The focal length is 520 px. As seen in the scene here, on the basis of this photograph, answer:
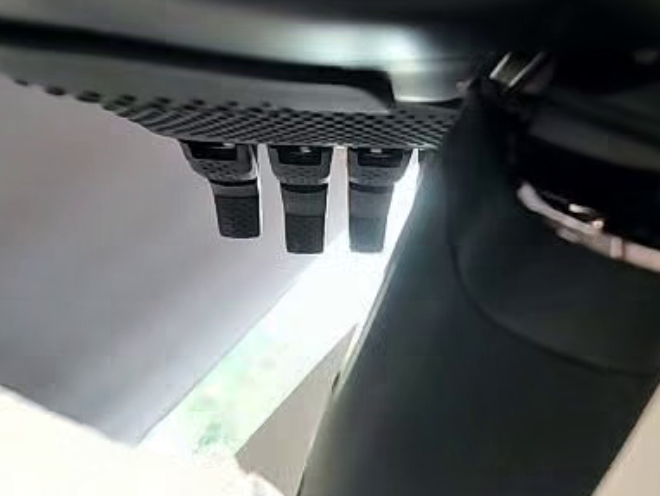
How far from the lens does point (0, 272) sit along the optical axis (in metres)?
0.922

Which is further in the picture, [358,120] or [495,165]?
[358,120]

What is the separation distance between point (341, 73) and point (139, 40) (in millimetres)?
23

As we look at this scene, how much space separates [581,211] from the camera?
0.196ft

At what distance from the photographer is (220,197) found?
16.4 centimetres

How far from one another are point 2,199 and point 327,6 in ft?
3.235

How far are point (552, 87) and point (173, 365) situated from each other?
3.939 ft

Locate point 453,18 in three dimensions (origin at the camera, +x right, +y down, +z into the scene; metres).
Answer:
(0.012, -0.023, 0.052)

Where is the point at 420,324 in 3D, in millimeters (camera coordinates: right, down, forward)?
(12, 10, 71)

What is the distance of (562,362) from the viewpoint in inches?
2.46

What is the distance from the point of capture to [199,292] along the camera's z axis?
3.717ft

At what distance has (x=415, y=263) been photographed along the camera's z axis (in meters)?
0.071

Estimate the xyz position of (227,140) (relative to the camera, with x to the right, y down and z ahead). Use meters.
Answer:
(-0.020, -0.021, 0.103)

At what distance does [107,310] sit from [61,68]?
1067 mm

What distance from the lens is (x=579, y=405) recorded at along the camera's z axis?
0.064 metres

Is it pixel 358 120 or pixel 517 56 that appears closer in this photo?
pixel 517 56

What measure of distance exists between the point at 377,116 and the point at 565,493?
2.39 inches

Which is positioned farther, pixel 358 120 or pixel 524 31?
pixel 358 120

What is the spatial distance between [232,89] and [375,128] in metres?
0.028

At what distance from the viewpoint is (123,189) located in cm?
97.0

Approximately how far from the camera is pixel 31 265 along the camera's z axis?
3.092 feet
